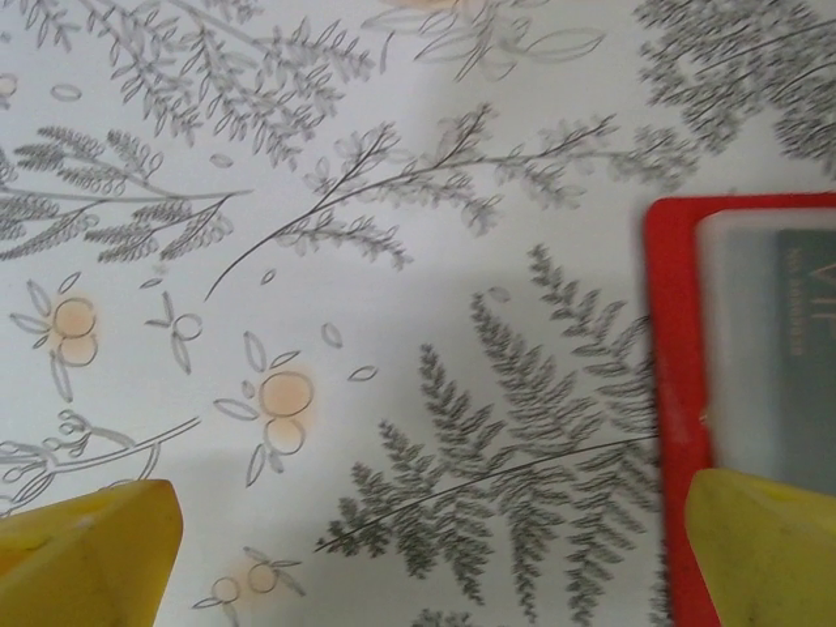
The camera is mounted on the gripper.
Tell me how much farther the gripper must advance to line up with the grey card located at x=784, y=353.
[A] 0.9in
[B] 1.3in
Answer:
[B] 1.3in
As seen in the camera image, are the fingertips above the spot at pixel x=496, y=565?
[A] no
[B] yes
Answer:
[B] yes
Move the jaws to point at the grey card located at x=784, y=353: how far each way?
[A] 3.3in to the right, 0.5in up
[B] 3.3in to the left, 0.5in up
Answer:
[A] 3.3in to the right, 0.5in up
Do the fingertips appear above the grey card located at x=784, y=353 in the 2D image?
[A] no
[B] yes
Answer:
[A] no
